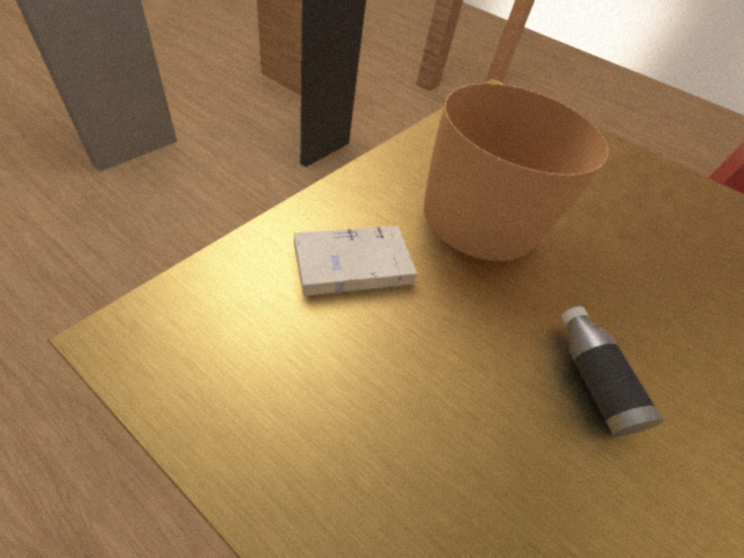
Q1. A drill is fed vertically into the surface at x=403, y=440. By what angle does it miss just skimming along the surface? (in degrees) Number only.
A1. 90

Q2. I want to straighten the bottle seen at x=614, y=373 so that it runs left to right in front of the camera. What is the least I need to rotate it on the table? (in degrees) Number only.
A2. 81

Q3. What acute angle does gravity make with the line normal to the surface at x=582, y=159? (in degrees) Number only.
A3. 87

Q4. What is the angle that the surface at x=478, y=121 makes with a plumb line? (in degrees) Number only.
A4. 4

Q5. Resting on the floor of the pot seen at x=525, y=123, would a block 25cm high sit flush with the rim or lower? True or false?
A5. False.

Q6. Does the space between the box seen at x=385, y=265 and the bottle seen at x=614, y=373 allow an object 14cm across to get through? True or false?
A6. True.

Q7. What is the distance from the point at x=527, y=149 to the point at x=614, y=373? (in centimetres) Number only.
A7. 39

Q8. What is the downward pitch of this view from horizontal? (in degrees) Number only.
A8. 50

